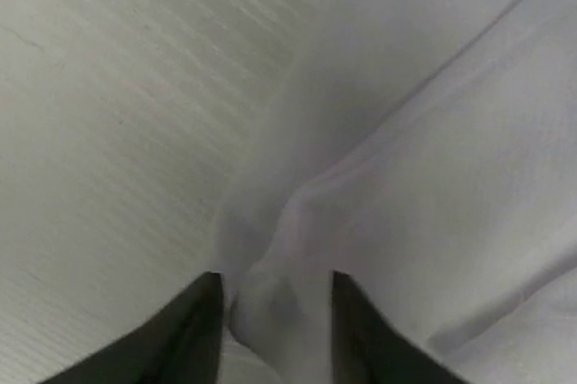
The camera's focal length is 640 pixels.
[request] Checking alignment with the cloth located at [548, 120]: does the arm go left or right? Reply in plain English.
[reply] Right, as far as I can tell.
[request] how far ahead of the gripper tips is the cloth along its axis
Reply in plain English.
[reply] About 2.2 centimetres along the axis.
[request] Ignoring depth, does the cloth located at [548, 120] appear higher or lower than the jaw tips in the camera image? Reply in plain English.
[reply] The cloth located at [548, 120] is higher in the camera image.
